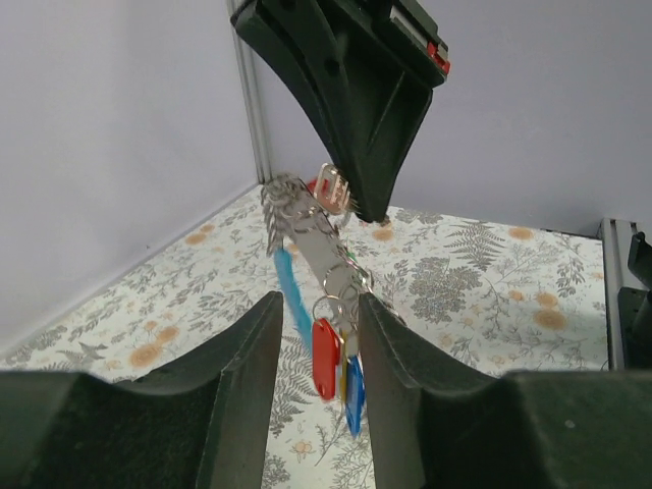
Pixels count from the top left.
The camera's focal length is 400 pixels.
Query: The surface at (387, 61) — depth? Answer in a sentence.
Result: From where the picture was taken, the surface at (387, 61) is about 0.202 metres away.
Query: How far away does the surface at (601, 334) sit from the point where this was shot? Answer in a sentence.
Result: The distance between the camera and the surface at (601, 334) comes out to 0.487 metres.
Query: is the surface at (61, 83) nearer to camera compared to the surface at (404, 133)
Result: no
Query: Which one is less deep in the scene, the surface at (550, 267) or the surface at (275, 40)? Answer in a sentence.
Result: The surface at (550, 267) and the surface at (275, 40) differ in depth, and the closer of them is the surface at (275, 40).
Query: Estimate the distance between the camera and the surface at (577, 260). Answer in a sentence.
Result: Looking through the camera, the surface at (577, 260) is about 0.615 metres away.
